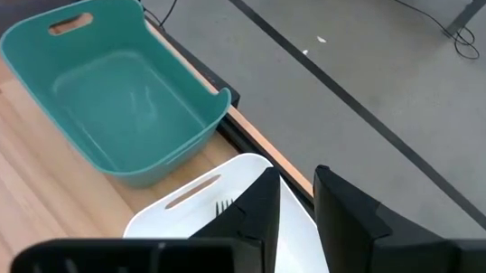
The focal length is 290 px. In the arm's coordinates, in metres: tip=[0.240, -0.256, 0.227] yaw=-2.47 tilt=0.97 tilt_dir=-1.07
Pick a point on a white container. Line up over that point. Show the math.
White container: pixel (182, 211)
Spot straight below the gripper: (228, 267)
Gap right in the picture ≈ -0.051 m
Gap up in the picture ≈ 0.042 m
Picture right, in the arm's axes = (cos(yaw), sin(yaw)) = (cos(-2.47), sin(-2.47)) = (-0.783, -0.622)
Picture up, in the arm's axes = (-sin(yaw), cos(yaw)) = (0.622, -0.783)
Move = gap right × picture right + gap up × picture up = -0.051 × (-0.783, -0.622) + 0.042 × (0.622, -0.783) = (0.066, -0.001) m
Target = tip + move = (0.240, -0.256) + (0.066, -0.001) = (0.306, -0.257) m
Distance to move = √(0.066² + (-0.001)²) = 0.066 m
Already lined up (within 0.02 m)? 0.066 ≥ 0.02, so no
